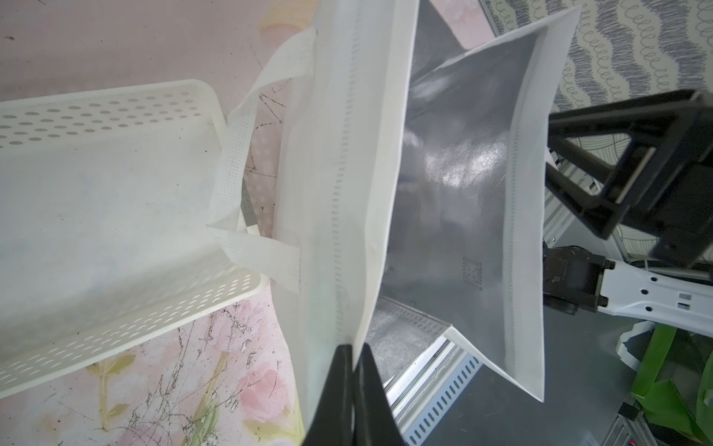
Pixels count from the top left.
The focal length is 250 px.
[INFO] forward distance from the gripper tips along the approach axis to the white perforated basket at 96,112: 199 mm.
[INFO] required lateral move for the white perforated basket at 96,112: Left.
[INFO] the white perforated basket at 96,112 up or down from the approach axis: Up.
